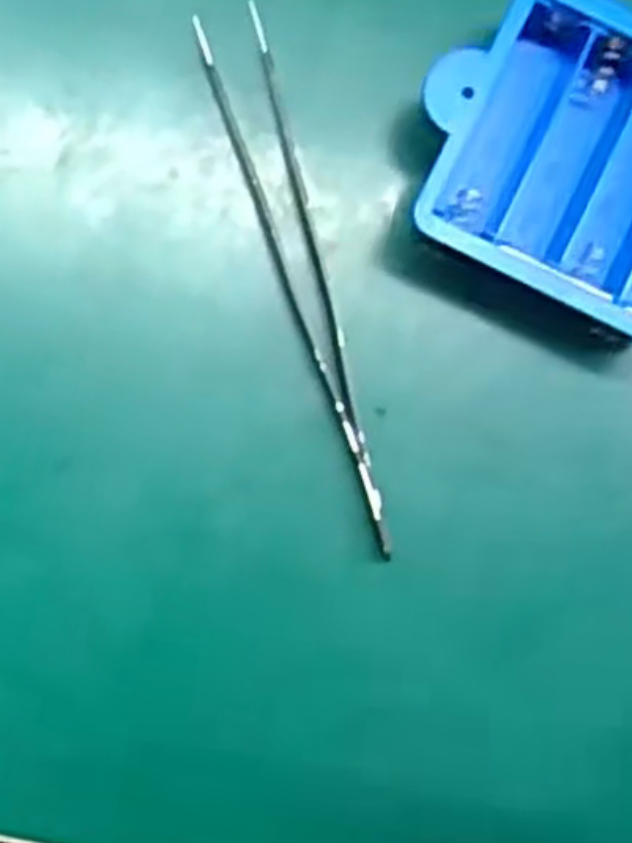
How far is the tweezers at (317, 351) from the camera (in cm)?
25.6
